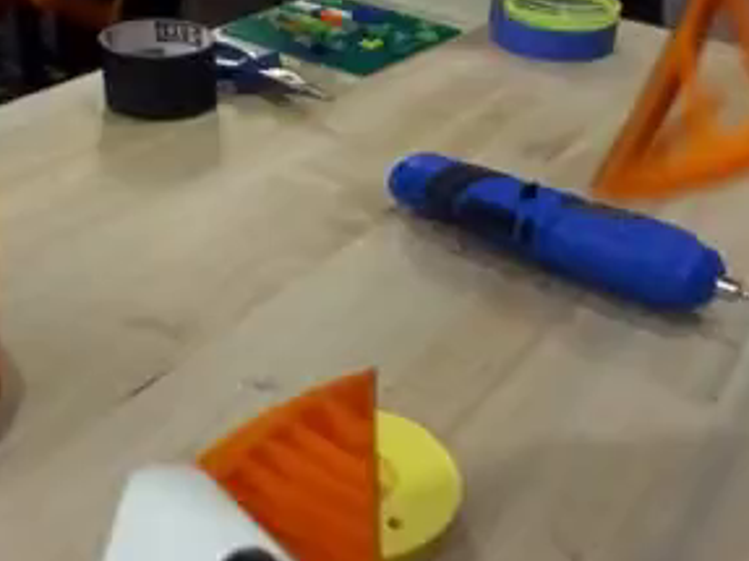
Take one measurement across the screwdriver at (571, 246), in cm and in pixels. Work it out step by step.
Real size ≈ 4.2 cm
Endpoints: (563, 274), (585, 201)
Size in pixels = sqrt((585 - 563)^2 + (274 - 201)^2) = 76 px
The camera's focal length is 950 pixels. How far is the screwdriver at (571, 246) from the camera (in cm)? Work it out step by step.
Distance from the camera = focal length * real size / size in pixels = 950 * 4.2 / 76 = 52.5 cm
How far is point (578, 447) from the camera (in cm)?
43.0
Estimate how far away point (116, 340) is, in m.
0.485
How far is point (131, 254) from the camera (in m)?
0.555
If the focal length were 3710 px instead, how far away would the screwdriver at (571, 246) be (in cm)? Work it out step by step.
Distance from the camera = focal length * real size / size in pixels = 3710 * 4.2 / 76 = 205.0 cm
